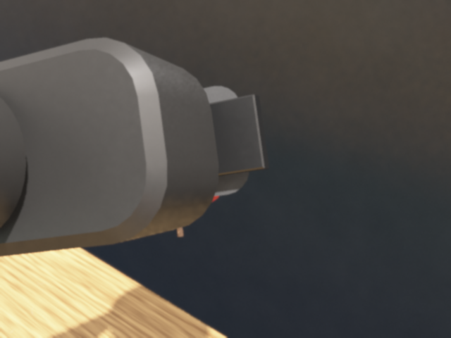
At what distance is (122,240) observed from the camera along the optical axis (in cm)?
12.9

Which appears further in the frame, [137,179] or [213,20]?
[213,20]

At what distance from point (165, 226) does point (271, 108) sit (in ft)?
1.463

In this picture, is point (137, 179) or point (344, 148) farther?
point (344, 148)

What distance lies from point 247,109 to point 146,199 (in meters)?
0.049

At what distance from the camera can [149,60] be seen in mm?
132

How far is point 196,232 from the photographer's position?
74.6 centimetres

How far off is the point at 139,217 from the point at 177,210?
0.047 feet

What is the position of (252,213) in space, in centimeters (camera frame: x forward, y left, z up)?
(65.9, -3.3, -5.4)

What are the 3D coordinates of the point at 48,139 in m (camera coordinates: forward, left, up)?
(0.133, 0.043, 0.007)

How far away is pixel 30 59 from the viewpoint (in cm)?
13.6

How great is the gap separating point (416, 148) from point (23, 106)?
1.365 ft

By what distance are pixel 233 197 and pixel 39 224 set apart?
0.539 m

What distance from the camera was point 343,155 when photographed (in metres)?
0.540

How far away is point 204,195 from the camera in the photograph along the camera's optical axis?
0.495 feet

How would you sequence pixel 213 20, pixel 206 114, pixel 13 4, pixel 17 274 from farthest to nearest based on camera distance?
pixel 13 4 > pixel 213 20 > pixel 17 274 > pixel 206 114

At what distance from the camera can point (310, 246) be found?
0.619 metres

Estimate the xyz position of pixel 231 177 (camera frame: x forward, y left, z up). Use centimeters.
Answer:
(16.7, -0.2, -0.3)

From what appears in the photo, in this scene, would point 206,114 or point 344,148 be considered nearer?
point 206,114

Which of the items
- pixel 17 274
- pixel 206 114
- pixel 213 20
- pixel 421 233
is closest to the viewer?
pixel 206 114

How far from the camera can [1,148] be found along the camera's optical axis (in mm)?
124

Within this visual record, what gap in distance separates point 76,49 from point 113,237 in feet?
0.151

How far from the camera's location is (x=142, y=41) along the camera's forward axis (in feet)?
2.169
